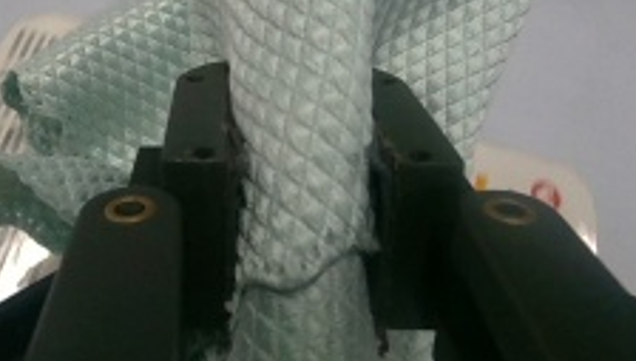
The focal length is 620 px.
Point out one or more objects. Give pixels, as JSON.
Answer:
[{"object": "pale green quilted cloth", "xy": [356, 44]}]

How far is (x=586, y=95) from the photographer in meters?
0.161

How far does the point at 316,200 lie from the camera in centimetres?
7.7

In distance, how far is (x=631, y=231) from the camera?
0.492ft

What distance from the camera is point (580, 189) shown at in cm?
13.7

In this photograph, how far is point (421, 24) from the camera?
105 mm

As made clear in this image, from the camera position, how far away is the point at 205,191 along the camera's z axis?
0.072 m

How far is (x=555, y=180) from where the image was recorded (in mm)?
136

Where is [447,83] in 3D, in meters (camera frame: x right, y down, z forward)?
(0.022, -0.017, 0.107)

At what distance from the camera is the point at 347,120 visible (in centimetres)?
8.0

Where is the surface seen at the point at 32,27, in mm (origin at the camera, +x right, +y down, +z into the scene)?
(-63, -34, 127)
